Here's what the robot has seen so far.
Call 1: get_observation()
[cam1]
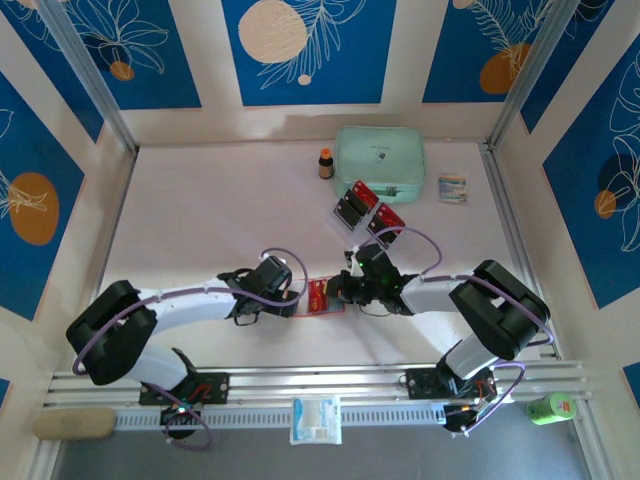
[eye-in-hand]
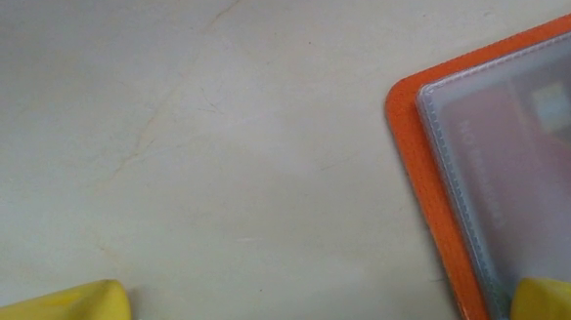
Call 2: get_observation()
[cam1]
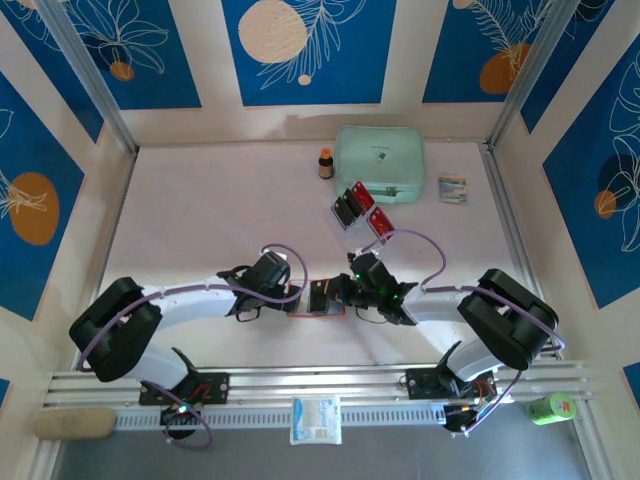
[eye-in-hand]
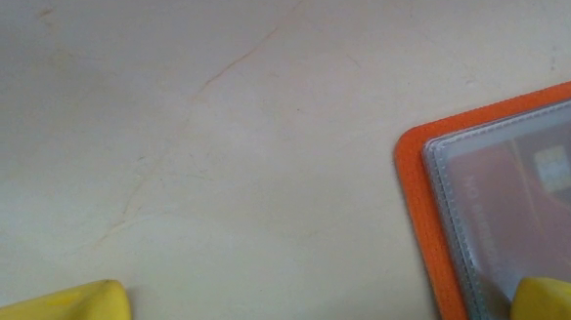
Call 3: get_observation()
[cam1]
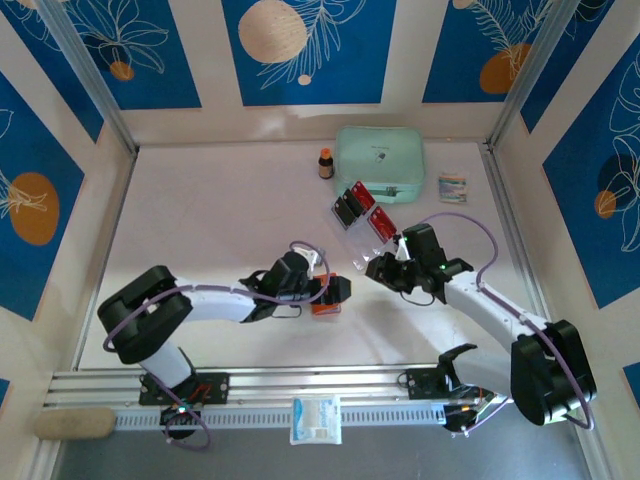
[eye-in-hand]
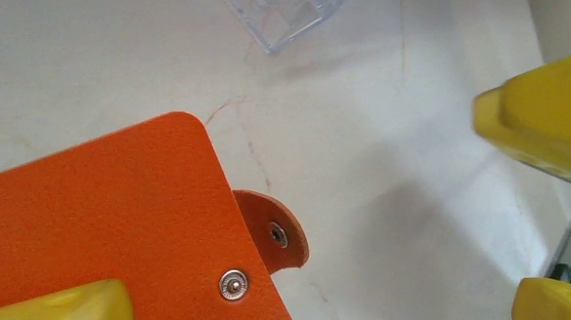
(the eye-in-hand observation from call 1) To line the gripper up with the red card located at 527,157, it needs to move 2.1 in to the right.
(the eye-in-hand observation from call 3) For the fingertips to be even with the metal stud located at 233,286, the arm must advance 0.4 in.
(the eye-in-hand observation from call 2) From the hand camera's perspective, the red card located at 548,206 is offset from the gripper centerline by 0.6 in up.
